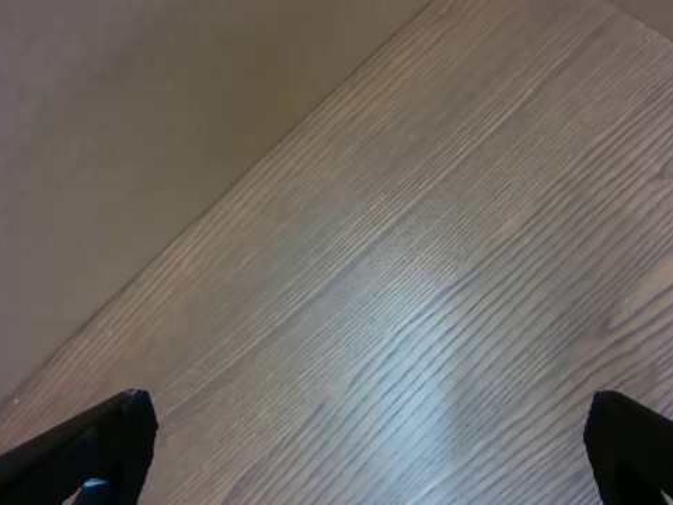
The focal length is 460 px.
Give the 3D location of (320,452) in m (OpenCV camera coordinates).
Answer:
(-0.015, 0.191, 0.437)

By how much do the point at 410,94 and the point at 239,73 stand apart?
0.186 meters

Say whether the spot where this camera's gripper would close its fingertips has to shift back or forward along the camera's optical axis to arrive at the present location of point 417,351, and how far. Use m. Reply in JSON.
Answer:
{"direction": "forward", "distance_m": 0.337}

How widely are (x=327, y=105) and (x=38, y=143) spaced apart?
28.8 cm

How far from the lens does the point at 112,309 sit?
544 millimetres

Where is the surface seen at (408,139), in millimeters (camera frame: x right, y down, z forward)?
(78, -121, 485)

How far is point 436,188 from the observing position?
463mm

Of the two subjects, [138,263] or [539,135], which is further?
[138,263]

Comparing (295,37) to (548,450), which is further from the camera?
(295,37)

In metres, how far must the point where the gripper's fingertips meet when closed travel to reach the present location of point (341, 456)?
0.371

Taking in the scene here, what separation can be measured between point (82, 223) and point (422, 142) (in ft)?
1.123

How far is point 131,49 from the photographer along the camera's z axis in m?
0.342

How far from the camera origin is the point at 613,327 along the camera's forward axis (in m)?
0.386

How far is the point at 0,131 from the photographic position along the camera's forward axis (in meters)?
0.325

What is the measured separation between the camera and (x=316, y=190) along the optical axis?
503 millimetres

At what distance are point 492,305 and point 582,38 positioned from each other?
0.295 m

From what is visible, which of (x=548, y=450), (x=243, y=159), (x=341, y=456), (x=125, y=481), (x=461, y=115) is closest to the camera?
(x=125, y=481)

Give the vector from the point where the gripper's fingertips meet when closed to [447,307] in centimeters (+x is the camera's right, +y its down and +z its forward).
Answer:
(10.2, 1.9, 33.8)

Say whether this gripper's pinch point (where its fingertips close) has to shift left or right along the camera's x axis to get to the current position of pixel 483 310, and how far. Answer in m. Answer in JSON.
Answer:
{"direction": "right", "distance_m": 0.133}

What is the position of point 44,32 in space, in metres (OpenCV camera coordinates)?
(-0.185, -0.140, 0.298)

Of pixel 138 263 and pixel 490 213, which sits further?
pixel 138 263

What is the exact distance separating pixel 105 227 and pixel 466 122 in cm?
37.8

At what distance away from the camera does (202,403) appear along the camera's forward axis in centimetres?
48.5

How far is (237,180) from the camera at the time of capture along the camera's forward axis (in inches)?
20.93

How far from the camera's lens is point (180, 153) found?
1.472 feet

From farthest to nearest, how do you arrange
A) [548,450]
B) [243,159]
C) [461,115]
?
[243,159], [461,115], [548,450]

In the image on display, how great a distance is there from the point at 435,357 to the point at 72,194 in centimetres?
35.4
